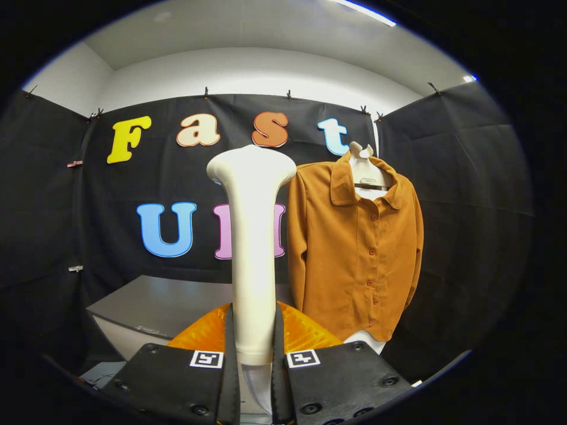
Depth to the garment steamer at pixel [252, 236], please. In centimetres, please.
The garment steamer at pixel [252, 236] sits about 12.9 centimetres away.
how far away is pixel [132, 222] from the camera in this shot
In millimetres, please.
Maybe 760 millimetres.
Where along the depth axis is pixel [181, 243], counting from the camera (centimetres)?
84.0 centimetres or so.
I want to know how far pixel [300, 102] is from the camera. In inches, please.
Roughly 41.5 inches from the viewpoint.
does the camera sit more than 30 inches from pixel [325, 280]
No.
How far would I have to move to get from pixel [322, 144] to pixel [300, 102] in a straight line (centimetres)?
About 36.1 centimetres, straight-line.
